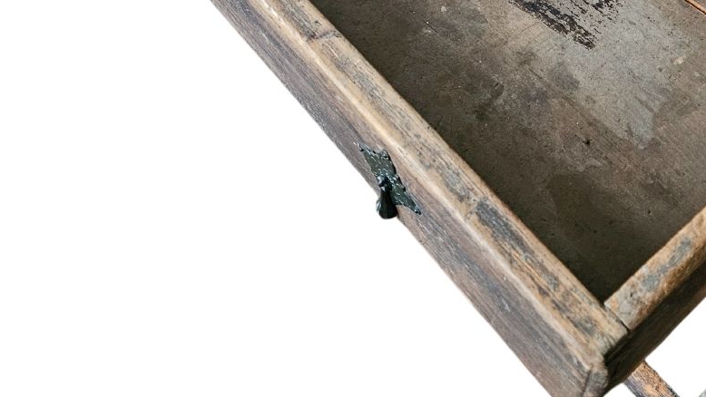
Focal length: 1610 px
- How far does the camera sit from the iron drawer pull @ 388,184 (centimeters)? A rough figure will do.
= 117
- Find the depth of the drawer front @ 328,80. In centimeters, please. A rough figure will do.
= 116
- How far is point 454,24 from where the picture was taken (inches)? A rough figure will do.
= 51
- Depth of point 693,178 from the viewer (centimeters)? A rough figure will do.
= 118
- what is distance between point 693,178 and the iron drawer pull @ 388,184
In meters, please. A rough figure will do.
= 0.22
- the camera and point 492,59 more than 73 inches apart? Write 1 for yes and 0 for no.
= 0
